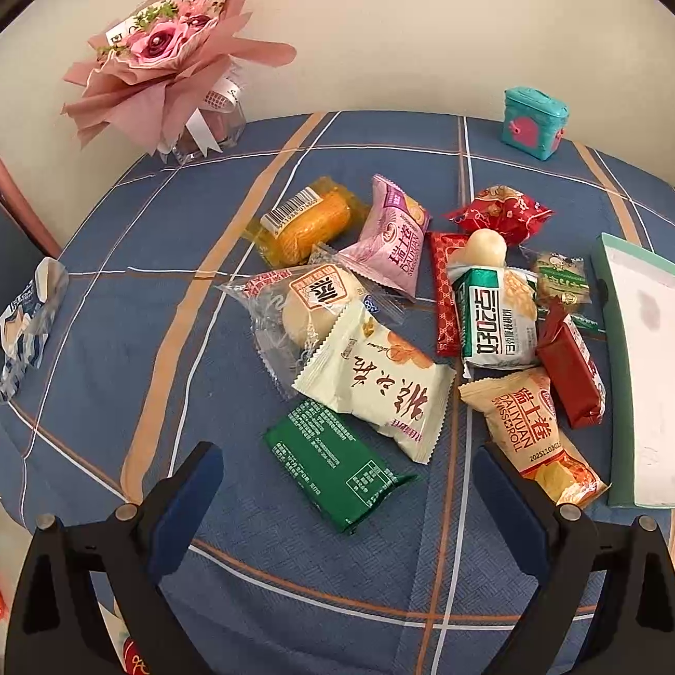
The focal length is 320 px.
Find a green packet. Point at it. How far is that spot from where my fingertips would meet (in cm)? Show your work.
Where the fingertips would meet: pixel (345, 439), depth: about 13.1 cm
Green packet: pixel (337, 470), depth: about 16.4 cm
Ahead = object depth - fingertip depth = 16.4 - 13.1 = 3.3 cm
Right of the fingertips: about -0.4 cm
Down from the fingertips: about 2.6 cm
Straight-line distance = sqrt(ahead^2 + right^2 + down^2) = sqrt(3.3^2 + (-0.4)^2 + 2.6^2) = 4.2 cm
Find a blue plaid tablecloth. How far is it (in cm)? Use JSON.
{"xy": [295, 545], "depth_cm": 16.7}
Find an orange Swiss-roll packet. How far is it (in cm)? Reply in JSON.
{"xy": [534, 431], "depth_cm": 14.6}
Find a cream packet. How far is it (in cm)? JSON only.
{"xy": [378, 390], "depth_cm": 18.0}
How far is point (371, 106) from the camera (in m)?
0.427
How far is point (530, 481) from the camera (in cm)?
7.7
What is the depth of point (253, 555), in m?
0.165
